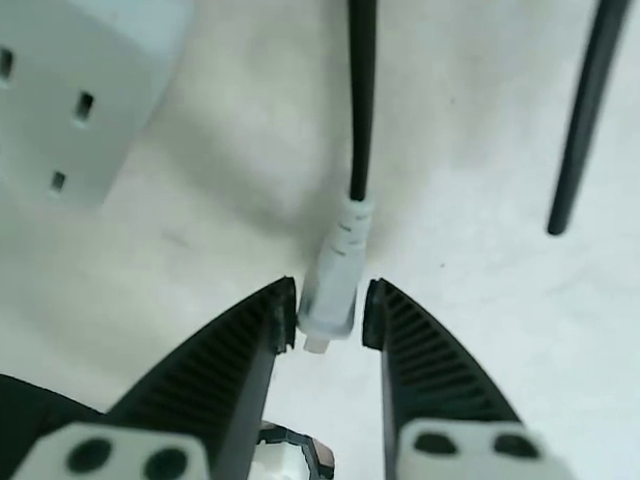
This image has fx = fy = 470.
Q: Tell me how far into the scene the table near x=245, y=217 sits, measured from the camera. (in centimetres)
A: 12.3 centimetres
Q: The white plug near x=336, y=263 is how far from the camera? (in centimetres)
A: 11.6 centimetres
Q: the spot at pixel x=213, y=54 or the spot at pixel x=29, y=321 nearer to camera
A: the spot at pixel x=213, y=54
